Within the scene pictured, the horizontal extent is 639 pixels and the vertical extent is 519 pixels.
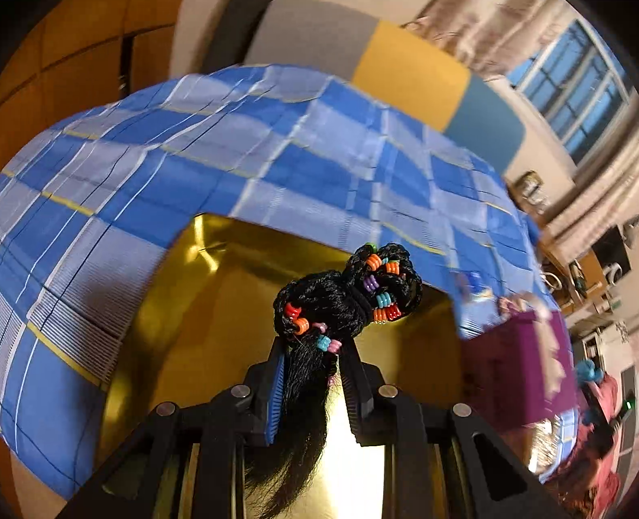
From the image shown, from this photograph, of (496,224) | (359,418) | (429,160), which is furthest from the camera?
(429,160)

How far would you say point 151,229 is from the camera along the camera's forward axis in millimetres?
229

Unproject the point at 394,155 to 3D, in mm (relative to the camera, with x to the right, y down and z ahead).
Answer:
(167, -234, 508)

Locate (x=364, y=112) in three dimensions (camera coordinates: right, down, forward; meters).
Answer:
(0.109, -0.355, 0.517)

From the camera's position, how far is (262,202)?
0.953 feet

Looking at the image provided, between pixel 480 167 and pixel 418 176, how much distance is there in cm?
36.4

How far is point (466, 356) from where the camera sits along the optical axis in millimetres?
201

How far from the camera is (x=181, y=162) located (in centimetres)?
28.1

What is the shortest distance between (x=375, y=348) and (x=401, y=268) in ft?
0.460

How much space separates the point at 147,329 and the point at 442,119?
0.995m

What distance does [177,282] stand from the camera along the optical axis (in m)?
0.187

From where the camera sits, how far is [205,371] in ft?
0.570

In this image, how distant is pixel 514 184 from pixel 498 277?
118.7 cm

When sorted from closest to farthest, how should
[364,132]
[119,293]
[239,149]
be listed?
[119,293] → [239,149] → [364,132]

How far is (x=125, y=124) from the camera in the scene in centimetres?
31.8

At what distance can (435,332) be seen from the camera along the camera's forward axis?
246 millimetres

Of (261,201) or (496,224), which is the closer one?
(261,201)

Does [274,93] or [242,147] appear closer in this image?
[242,147]

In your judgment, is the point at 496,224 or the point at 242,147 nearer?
the point at 242,147

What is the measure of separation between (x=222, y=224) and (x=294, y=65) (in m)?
0.601

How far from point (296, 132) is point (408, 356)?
0.415 meters

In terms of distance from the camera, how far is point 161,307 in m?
0.165

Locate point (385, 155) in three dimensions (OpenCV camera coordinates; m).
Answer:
(0.143, -0.227, 0.498)
